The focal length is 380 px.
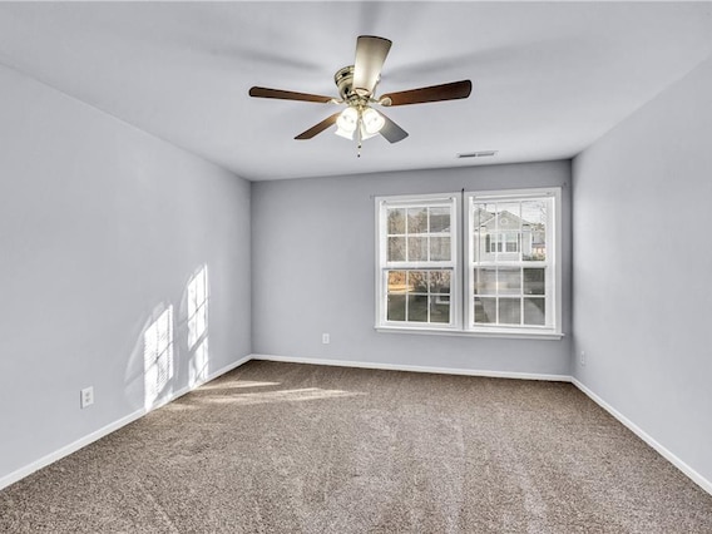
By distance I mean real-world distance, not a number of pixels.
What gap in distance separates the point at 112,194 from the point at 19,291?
0.95 m

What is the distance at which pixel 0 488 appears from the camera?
1.98 metres

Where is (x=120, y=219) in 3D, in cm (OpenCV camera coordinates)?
(-180, -36, 282)

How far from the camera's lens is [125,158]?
2.86 m

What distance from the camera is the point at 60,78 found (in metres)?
2.16

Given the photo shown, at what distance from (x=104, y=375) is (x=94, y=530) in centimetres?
119

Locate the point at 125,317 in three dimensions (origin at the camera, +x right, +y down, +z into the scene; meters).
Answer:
(-1.79, 0.39, 2.86)

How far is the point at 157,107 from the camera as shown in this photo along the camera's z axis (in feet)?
8.50

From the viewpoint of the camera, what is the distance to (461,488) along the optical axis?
2.13 metres

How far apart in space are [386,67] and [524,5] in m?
0.71

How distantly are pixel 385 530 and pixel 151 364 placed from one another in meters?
2.34

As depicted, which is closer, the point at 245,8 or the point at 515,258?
the point at 245,8

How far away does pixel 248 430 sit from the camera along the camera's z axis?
2.80m

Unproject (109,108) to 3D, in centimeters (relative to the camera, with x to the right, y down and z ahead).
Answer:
(-174, -112, 259)

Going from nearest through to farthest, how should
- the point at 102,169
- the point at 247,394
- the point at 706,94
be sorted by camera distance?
the point at 706,94, the point at 102,169, the point at 247,394

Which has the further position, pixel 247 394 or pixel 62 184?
pixel 247 394

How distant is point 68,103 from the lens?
238 cm

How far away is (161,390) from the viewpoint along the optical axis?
3.25 metres

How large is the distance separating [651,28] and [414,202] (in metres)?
2.73

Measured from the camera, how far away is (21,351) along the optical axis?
2100 mm

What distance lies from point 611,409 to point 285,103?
3485 mm

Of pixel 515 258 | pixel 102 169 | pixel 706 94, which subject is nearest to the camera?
pixel 706 94
